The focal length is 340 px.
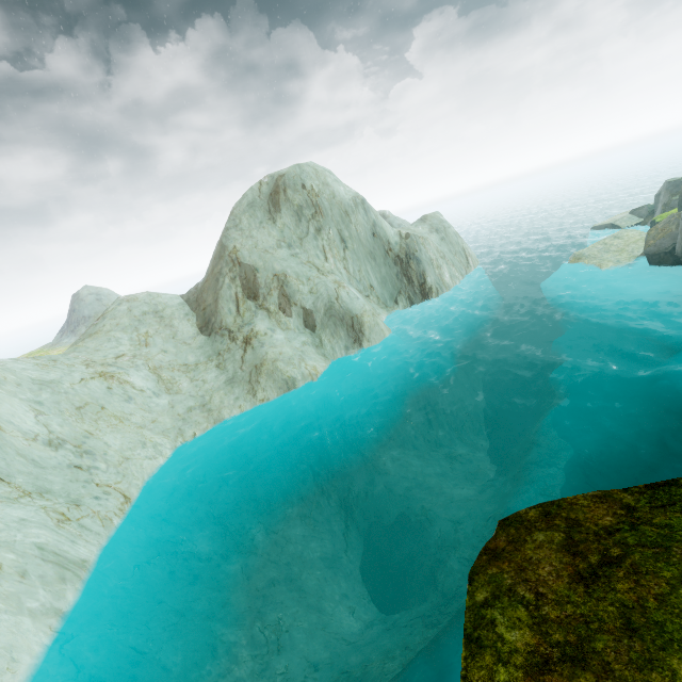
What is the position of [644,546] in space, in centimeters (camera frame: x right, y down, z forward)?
(262, 177, 295)

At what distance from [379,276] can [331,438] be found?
1507cm

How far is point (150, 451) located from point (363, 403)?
11.5 meters

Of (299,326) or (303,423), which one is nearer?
(303,423)

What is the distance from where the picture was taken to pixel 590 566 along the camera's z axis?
3.00 m

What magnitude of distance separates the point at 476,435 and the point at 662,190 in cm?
2816

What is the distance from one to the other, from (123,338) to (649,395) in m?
29.9

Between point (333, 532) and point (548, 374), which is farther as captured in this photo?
point (548, 374)

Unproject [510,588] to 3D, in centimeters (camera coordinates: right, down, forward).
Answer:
(157, 228, 314)

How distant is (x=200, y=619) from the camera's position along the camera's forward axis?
40.1 ft

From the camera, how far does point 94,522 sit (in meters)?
12.6

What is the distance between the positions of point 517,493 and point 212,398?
16.1 meters

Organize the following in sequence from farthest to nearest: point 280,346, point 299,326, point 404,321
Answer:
point 404,321, point 299,326, point 280,346

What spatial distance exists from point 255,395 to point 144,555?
8.73 metres

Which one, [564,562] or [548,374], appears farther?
[548,374]

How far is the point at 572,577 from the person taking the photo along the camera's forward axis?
117 inches

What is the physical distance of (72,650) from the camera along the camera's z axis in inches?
377

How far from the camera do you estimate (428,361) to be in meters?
25.2

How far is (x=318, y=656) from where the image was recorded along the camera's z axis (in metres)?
12.3

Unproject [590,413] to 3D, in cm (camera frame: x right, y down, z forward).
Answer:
(1222, 357, 1667)

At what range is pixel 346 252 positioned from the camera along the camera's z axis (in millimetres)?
27688

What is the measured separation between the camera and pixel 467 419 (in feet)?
81.0

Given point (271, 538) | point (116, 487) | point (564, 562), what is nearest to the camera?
point (564, 562)
